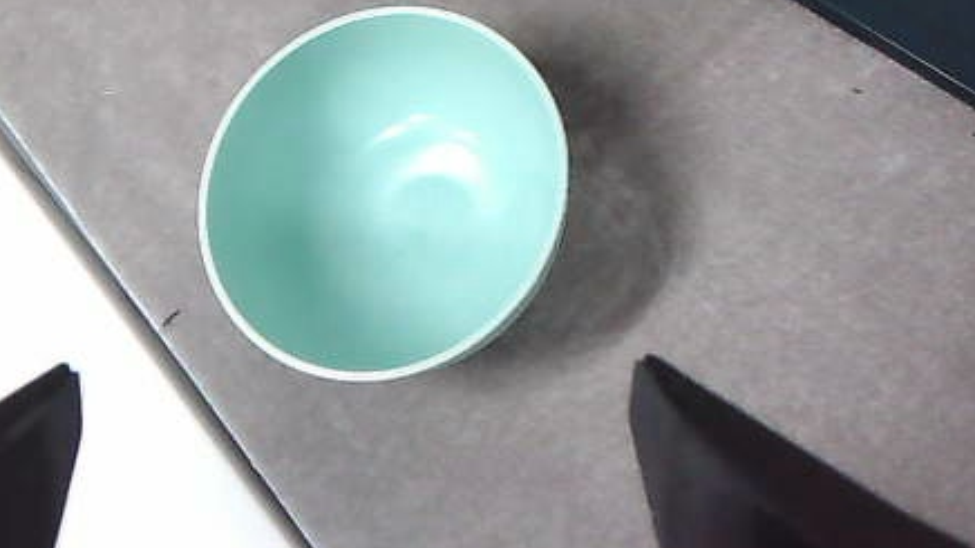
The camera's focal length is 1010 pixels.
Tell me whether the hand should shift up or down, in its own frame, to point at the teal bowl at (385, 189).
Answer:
Down
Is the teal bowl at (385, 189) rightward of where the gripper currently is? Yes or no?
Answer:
Yes
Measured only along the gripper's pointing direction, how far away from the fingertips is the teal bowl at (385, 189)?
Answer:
22.9 cm
